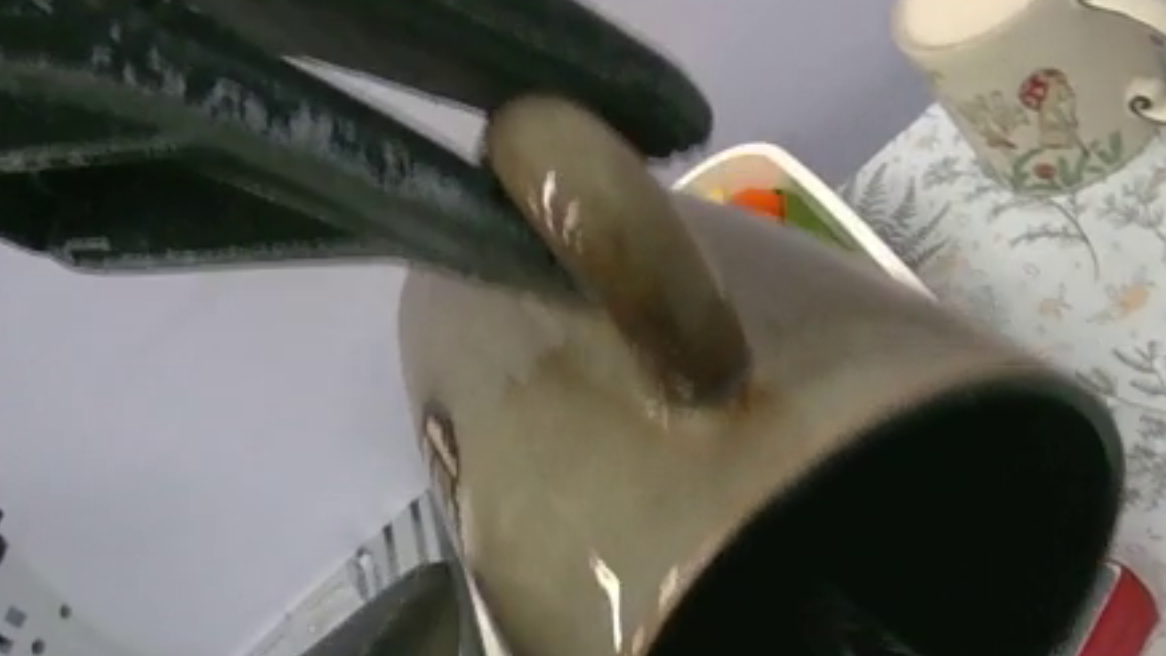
Sliding the seemingly cream mug at [1025, 30] straight sideways in the image until it meets the handle at [577, 182], which direction would it travel: right or left? Left
If you rescaled a life-size picture of the handle at [577, 182] to the real size of the seemingly cream mug at [1025, 30], would it get bigger? Yes
Counting pixel rows from the top of the image, which of the seemingly cream mug at [1025, 30] or the handle at [577, 182] has the higher row index? The handle
Would a sleeve tailored to the handle at [577, 182] be too loose on the seemingly cream mug at [1025, 30]? No
Is a leftward move in the image the correct choice for getting from the seemingly cream mug at [1025, 30] to the handle at [577, 182]? Yes
With pixel rows counted downward from the top edge, which has the larger row number, the seemingly cream mug at [1025, 30] or the handle at [577, 182]? The handle
